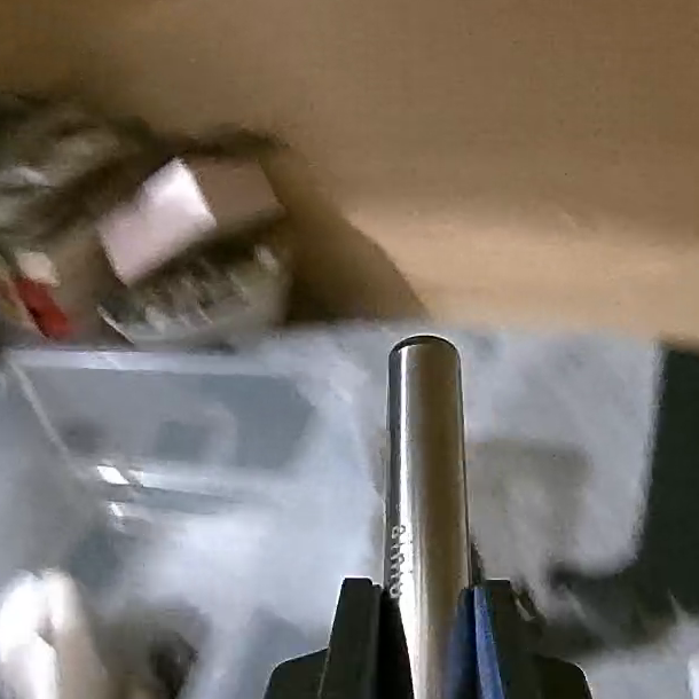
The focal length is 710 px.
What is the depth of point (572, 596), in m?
0.242
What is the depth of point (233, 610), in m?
0.255
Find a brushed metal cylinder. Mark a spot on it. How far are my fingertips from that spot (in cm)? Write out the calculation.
Where the fingertips would meet: pixel (425, 627), depth ~ 12.9 cm
Brushed metal cylinder: pixel (426, 471), depth ~ 12.5 cm
Forward = object depth - fingertip depth = 12.5 - 12.9 = -0.4 cm
Right of the fingertips ~ 0.0 cm
Down from the fingertips ~ -3.0 cm
Distance = sqrt(forward**2 + right**2 + down**2) = sqrt((-0.4)**2 + 0.0**2 + (-3.0)**2) = 3.0 cm
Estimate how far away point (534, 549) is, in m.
0.260
